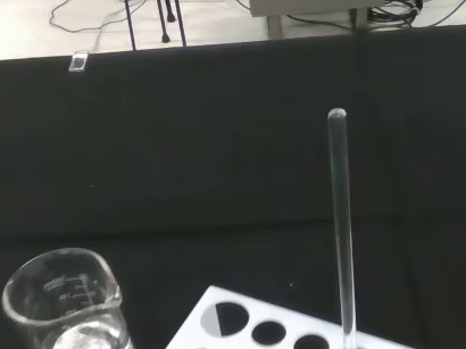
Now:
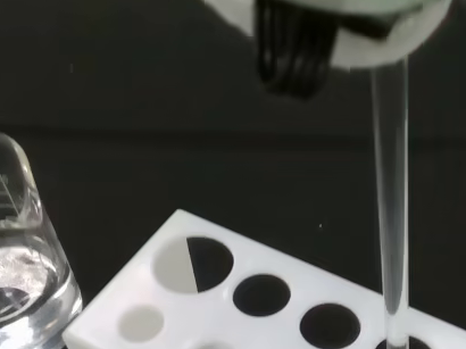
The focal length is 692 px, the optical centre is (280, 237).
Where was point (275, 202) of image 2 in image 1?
[261, 272]
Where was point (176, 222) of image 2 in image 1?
[210, 294]
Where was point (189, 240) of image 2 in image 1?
[217, 305]
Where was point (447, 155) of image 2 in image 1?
[377, 227]
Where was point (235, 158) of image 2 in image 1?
[228, 242]
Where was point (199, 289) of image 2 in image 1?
[225, 334]
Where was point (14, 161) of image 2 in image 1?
[97, 265]
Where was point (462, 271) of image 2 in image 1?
[393, 307]
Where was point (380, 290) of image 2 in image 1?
[339, 321]
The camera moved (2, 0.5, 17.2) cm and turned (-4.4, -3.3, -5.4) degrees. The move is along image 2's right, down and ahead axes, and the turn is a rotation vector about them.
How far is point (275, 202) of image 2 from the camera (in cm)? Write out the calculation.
Same point in image 1: (261, 272)
Lens distortion: small
Without the rotation = (261, 272) rotated by (4.4, 3.3, 5.4) degrees = (300, 219)
Parallax in x = 300 - 275 = 25 px
Pixels from centre = 300 - 280 = 20 px
Depth = (focal length * move right - pixels from centre * move ahead) / parallax = (692 * 2 - 20 * 17.2) / 25 = (1384 - 344) / 25 = 1040 / 25 = 41.6 cm
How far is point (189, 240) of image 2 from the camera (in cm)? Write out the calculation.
Same point in image 1: (217, 305)
Lens distortion: small
Without the rotation = (217, 305) rotated by (4.4, 3.3, 5.4) degrees = (254, 247)
Parallax in x = 254 - 189 = 65 px
Pixels from centre = 254 - 280 = -26 px
Depth = (focal length * move right - pixels from centre * move ahead) / parallax = (692 * 2 - (-26) * 17.2) / 65 = (1384 - (-447.2)) / 65 = 1831.2 / 65 = 28.2 cm
